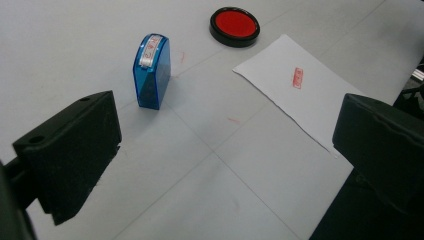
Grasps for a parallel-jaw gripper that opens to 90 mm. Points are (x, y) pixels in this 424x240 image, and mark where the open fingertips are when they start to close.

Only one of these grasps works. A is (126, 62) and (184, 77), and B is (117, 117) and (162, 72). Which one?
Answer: A

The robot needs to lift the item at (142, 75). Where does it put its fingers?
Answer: [[124, 71], [181, 76]]

